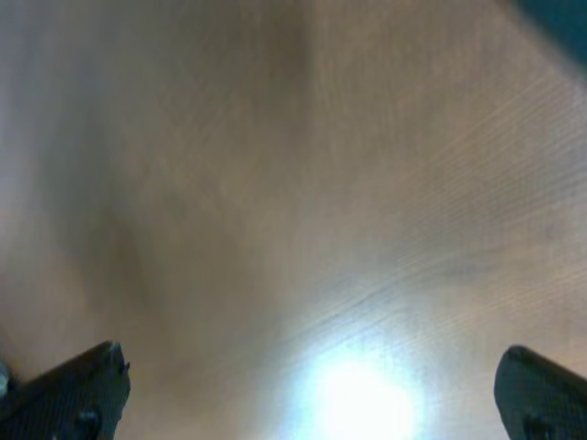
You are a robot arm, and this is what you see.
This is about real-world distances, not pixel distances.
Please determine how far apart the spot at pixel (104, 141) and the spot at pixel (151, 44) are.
0.095 metres
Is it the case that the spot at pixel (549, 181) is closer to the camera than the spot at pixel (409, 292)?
yes
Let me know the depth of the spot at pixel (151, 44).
0.257 metres
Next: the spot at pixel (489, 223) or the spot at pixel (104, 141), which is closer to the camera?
the spot at pixel (489, 223)
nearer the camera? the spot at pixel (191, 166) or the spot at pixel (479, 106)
the spot at pixel (479, 106)
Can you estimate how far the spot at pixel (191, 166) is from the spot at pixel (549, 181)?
0.221 metres
